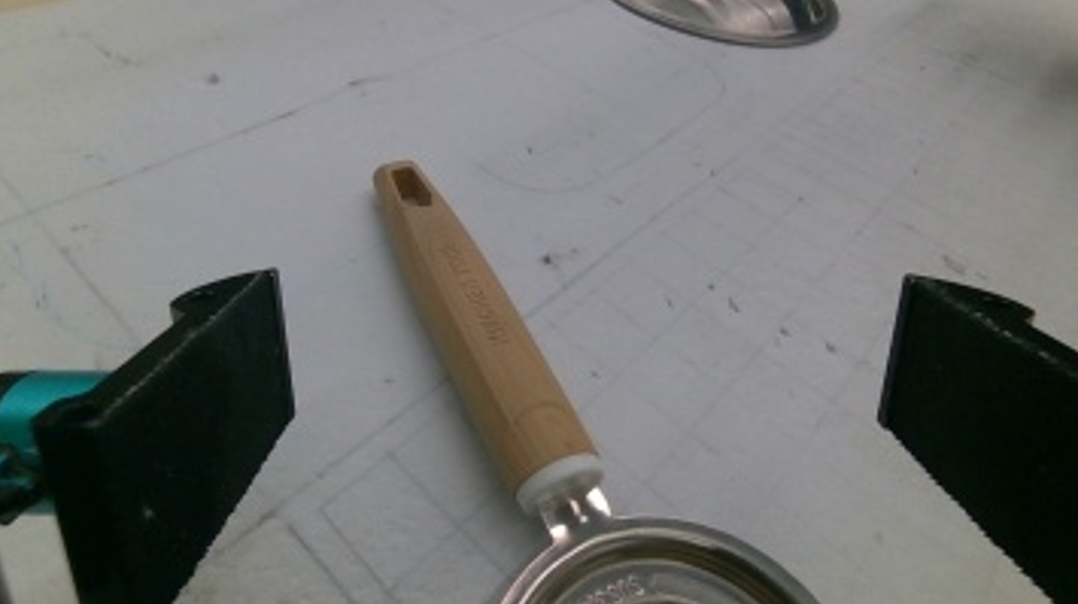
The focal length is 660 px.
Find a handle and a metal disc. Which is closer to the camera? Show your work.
Handle: pixel (526, 420), depth ≈ 14.4 cm
Metal disc: pixel (739, 1), depth ≈ 36.3 cm
Depths: 14.4 < 36.3
Closer to the camera: handle
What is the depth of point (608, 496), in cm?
15.4
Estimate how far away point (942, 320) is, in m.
0.084
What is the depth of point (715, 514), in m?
0.154
